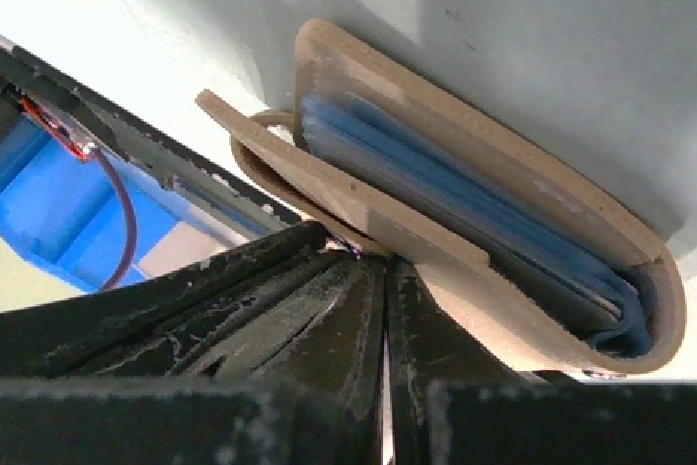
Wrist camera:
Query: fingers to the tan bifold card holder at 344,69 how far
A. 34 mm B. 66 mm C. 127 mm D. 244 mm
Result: B
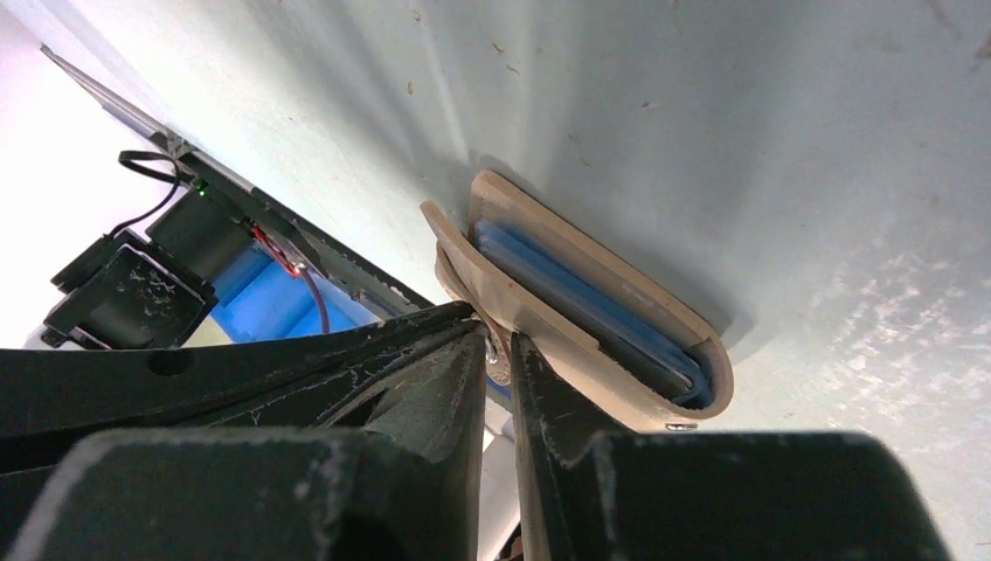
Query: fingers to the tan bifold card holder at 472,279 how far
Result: 27 mm
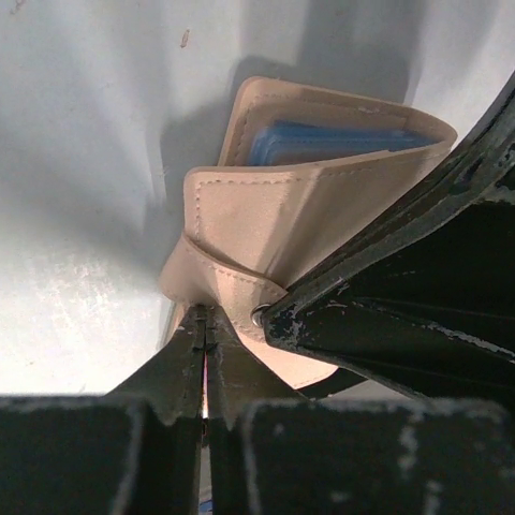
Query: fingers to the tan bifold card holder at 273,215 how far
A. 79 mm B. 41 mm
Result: B
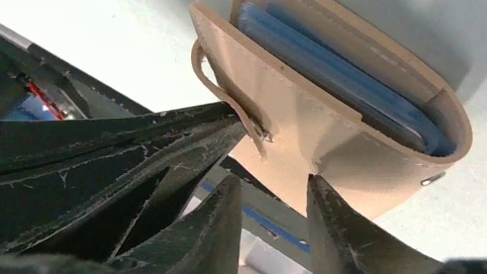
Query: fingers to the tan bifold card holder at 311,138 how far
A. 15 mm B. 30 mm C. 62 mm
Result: B
